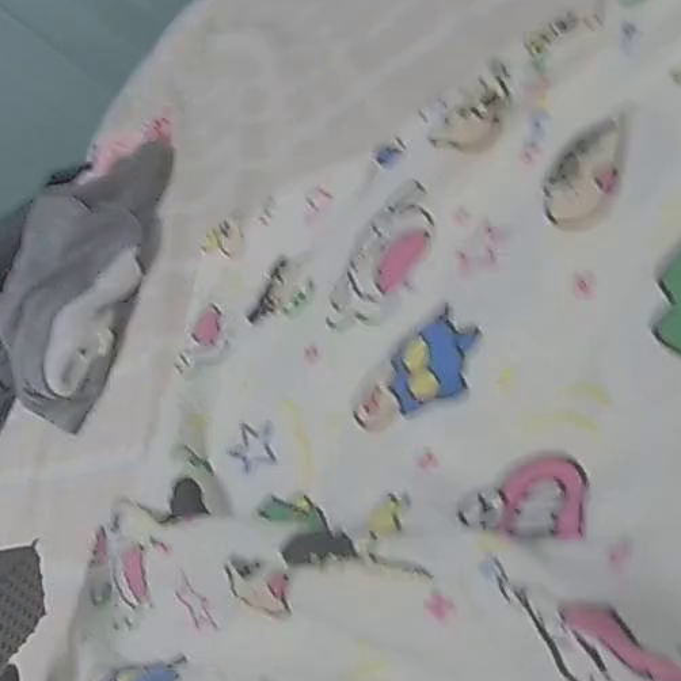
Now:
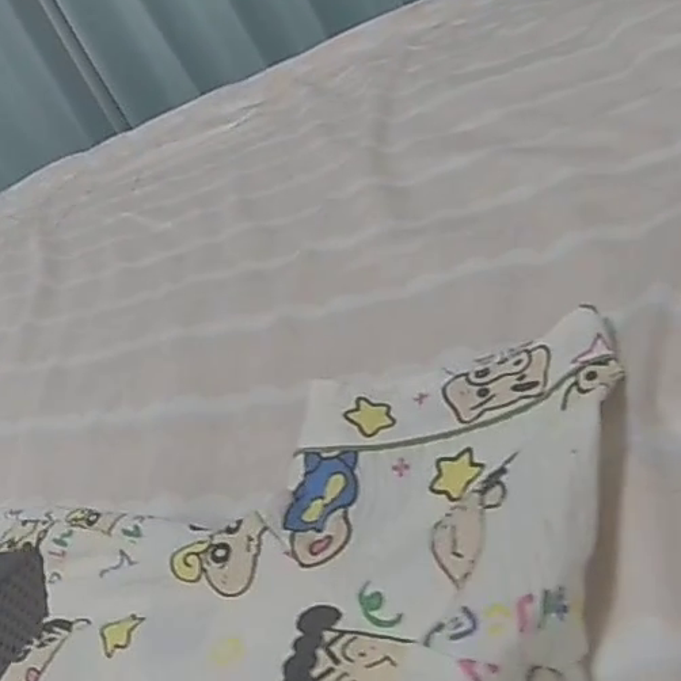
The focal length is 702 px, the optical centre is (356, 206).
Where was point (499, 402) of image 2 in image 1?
out of view
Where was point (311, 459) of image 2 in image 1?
out of view
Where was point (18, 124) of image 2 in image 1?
[135, 0]
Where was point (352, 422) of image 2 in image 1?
out of view
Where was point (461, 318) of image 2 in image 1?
out of view
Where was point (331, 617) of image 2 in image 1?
out of view
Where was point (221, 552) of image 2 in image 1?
out of view
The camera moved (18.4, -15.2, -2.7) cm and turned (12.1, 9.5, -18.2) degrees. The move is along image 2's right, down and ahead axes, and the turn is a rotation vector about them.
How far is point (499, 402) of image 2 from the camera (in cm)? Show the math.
In image 1: out of view, so can't triangulate
Depth: about 29.6 cm
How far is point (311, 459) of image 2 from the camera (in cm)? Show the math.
In image 1: out of view, so can't triangulate
Depth: about 30.1 cm
